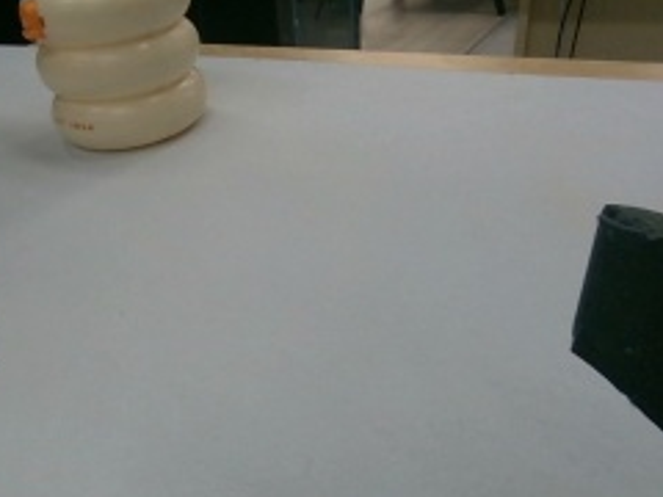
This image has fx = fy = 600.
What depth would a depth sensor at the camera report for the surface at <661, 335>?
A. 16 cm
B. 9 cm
B.
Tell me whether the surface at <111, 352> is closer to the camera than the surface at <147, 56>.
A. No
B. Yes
B.
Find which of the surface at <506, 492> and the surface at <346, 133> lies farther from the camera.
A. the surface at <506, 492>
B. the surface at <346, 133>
B.
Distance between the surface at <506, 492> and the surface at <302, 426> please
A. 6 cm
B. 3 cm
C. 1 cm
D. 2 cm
A.
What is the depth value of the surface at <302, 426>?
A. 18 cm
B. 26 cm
A.
